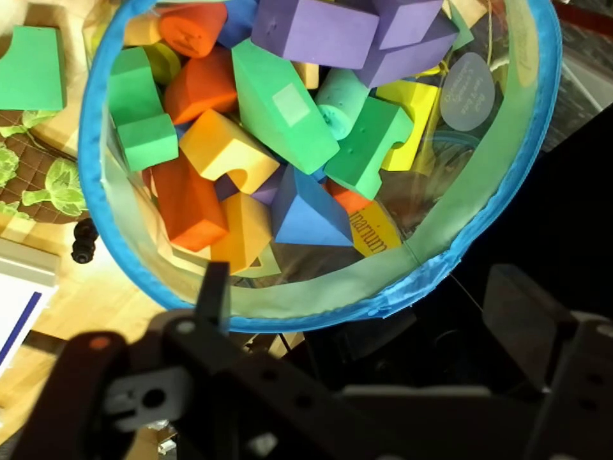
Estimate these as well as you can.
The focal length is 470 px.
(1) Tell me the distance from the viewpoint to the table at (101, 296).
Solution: The depth is 72.3 centimetres.
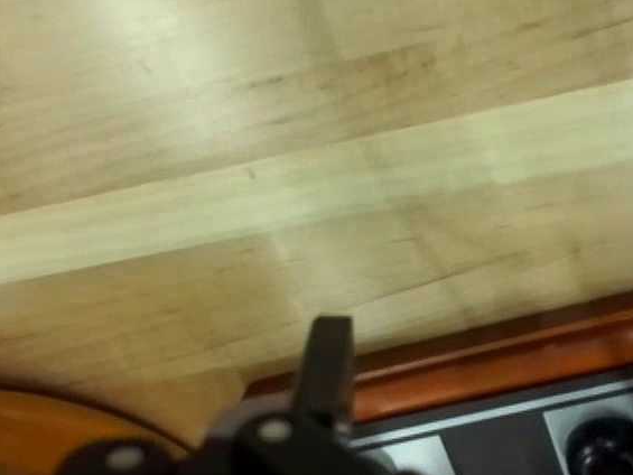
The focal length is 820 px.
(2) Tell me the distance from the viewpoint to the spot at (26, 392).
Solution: The depth is 36.3 centimetres.
